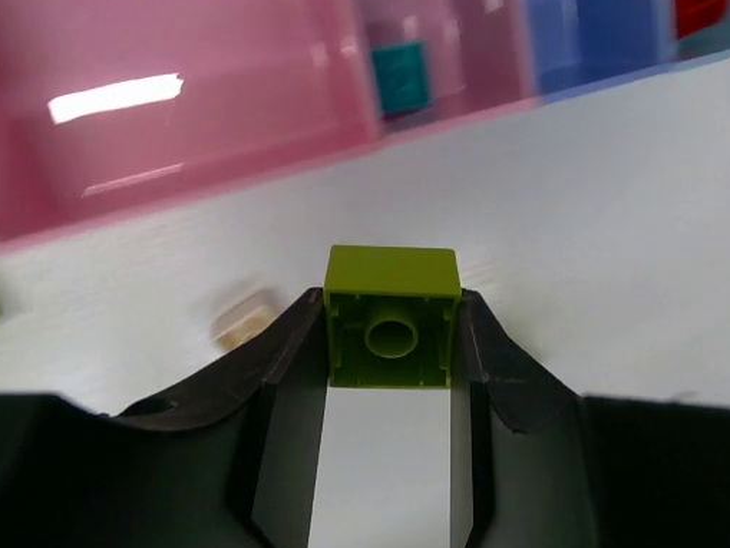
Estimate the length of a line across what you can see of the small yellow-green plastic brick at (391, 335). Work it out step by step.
True size ≈ 3.5 cm
Edges: (390, 386), (393, 248)
Apparent size = √((393 − 390)² + (386 − 248)²) = 138 px
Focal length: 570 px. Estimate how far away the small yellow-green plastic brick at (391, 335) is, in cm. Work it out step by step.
Depth = focal length × true size / apparent size = 570 × 3.5 / 138 = 14.5 cm
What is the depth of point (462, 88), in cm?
30.9
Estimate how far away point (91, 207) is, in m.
0.230
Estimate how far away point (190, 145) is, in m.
0.272
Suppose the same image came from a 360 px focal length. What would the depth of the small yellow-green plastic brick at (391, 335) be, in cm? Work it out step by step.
Depth = focal length × true size / apparent size = 360 × 3.5 / 138 = 9.1 cm
